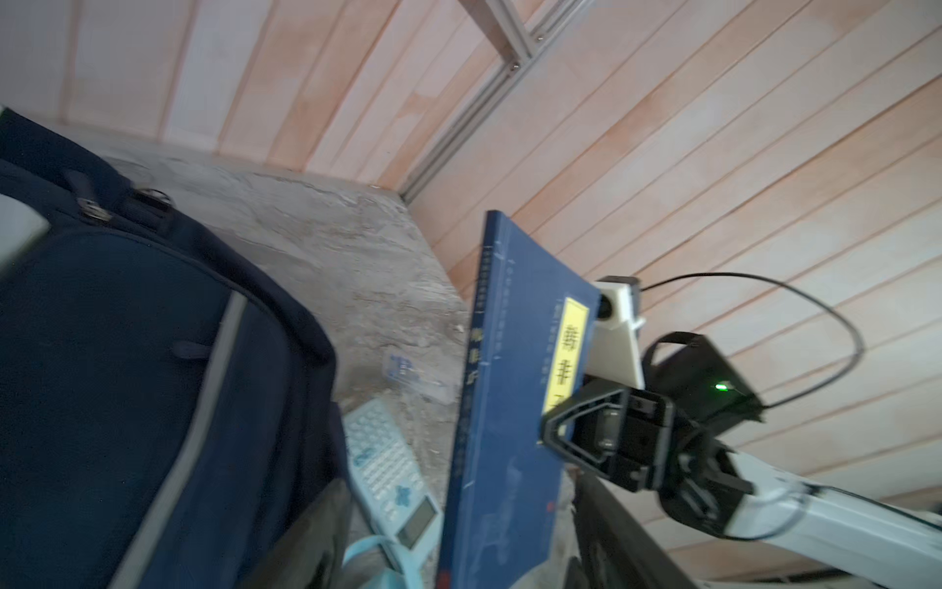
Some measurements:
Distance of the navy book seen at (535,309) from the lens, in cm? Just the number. 19
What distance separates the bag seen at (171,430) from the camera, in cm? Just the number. 21
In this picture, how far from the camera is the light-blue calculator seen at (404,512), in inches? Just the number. 14
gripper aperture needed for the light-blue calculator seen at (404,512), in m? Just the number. 0.08
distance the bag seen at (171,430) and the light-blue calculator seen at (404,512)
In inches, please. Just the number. 9
